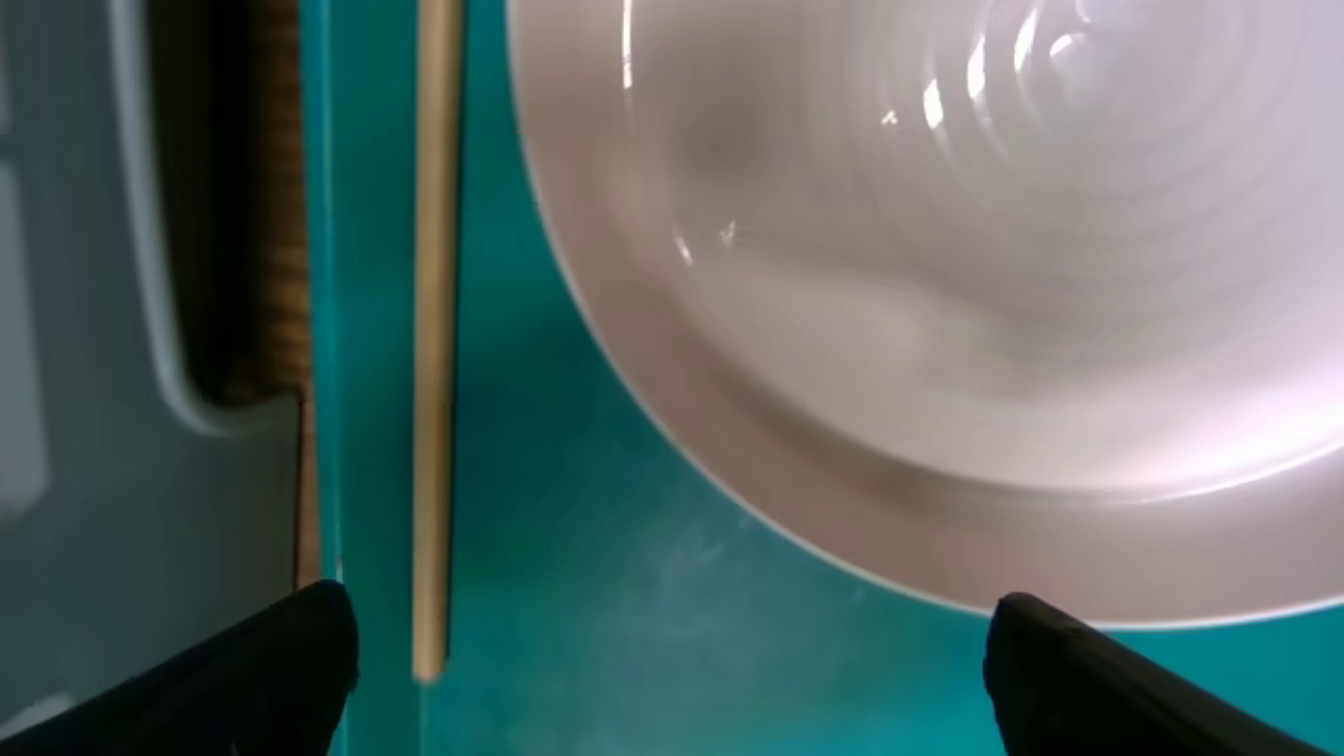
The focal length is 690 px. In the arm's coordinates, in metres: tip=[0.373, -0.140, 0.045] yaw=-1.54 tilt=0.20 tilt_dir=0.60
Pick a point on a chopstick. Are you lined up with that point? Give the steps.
Chopstick: pixel (437, 316)
Spot straight below the gripper: (694, 480)
Offset right in the image ≈ -0.050 m
Offset up in the image ≈ 0.034 m
Image right, in the arm's axes = (cos(yaw), sin(yaw)) = (cos(-1.54), sin(-1.54)) = (0.031, -1.000)
Image up, in the arm's axes = (-sin(yaw), cos(yaw)) = (1.000, 0.031)
Move = offset right × image right + offset up × image up = -0.050 × (0.031, -1.000) + 0.034 × (1.000, 0.031) = (0.032, 0.051) m
New position = tip + move = (0.373, -0.140) + (0.032, 0.051) = (0.405, -0.089) m
Distance to move = √(0.032² + 0.051²) = 0.060 m
Lined up (within 0.02 m)? 0.060 ≥ 0.02, so no
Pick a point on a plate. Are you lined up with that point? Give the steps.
Plate: pixel (948, 316)
Spot straight below the gripper: (694, 480)
Offset right in the image ≈ 0.043 m
Offset up in the image ≈ 0.038 m
Image right, in the arm's axes = (cos(yaw), sin(yaw)) = (cos(-1.54), sin(-1.54)) = (0.031, -1.000)
Image up, in the arm's axes = (-sin(yaw), cos(yaw)) = (1.000, 0.031)
Move = offset right × image right + offset up × image up = 0.043 × (0.031, -1.000) + 0.038 × (1.000, 0.031) = (0.039, -0.042) m
New position = tip + move = (0.373, -0.140) + (0.039, -0.042) = (0.412, -0.182) m
Distance to move = √(0.039² + (-0.042)²) = 0.057 m
Lined up (within 0.02 m)? 0.057 ≥ 0.02, so no
